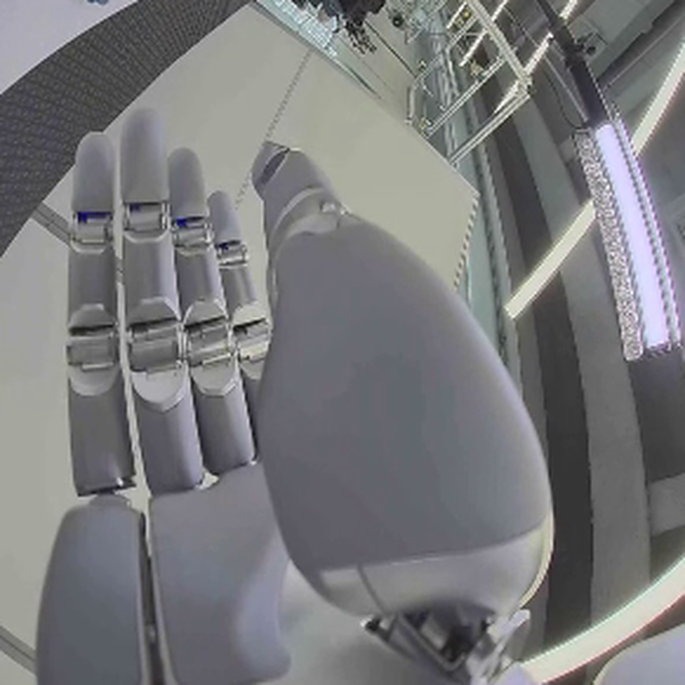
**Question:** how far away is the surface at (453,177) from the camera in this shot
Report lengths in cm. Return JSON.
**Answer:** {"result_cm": 115}

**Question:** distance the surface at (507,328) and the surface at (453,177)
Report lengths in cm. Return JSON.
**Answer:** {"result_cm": 115}

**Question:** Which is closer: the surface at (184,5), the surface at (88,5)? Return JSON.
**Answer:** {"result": "surface at (88,5)"}

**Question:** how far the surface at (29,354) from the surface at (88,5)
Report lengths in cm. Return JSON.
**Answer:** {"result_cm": 106}

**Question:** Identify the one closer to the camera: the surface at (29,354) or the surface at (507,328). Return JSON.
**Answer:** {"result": "surface at (29,354)"}

